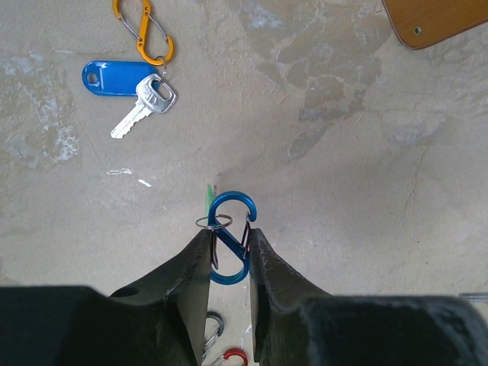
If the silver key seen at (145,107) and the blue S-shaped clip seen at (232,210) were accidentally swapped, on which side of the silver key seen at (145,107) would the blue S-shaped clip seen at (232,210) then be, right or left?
Left
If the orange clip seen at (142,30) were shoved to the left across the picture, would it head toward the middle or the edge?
The edge
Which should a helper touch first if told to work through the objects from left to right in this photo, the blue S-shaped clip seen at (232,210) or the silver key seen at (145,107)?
The silver key
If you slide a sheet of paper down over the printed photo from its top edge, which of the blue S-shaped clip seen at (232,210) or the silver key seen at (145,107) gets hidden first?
The silver key
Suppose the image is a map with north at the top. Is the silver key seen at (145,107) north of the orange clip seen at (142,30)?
No
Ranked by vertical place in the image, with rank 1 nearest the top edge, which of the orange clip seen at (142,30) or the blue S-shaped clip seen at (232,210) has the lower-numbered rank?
The orange clip
